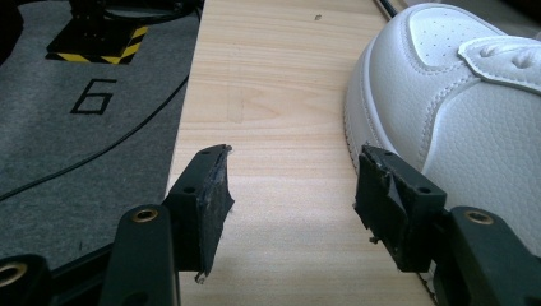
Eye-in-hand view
Estimate the real-world distance between the spot at (299, 195) and the spot at (283, 233). They're about 23 millimeters apart.
Tell me if the spot at (5, 117) is beyond 2100 millimeters from the camera. Nope
Let me know the depth of the spot at (467, 103). Roughly 108 millimeters.
If you measured from the camera, how much farther would the spot at (51, 120) be than the spot at (283, 233)? My estimate is 853 millimeters.
Camera distance of the spot at (361, 83)? Depth: 165 millimeters.
How far into the scene is the spot at (299, 195), counting from the camera? Maybe 142 millimeters.
Range to the spot at (433, 56)? 132 millimeters or so.
